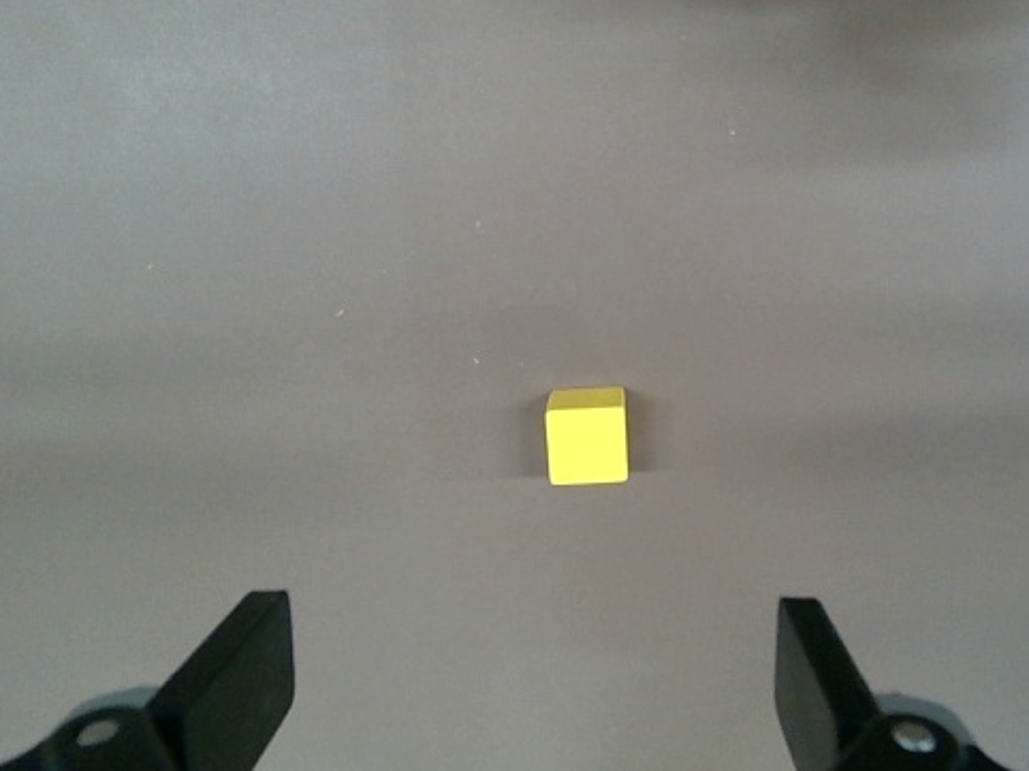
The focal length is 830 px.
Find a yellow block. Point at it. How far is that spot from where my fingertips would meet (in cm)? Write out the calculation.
Where the fingertips would meet: at (542, 618), depth ≈ 16.4 cm
Yellow block: at (583, 419), depth ≈ 50.2 cm
Forward = object depth - fingertip depth = 50.2 - 16.4 = 33.8 cm
Right of the fingertips ≈ 0.3 cm
Down from the fingertips ≈ 0.2 cm
Straight-line distance = sqrt(forward^2 + right^2 + down^2) = sqrt(33.8^2 + 0.3^2 + 0.2^2) = 33.8 cm
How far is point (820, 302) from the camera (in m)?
0.54
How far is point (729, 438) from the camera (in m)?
0.56
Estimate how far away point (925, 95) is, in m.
0.51
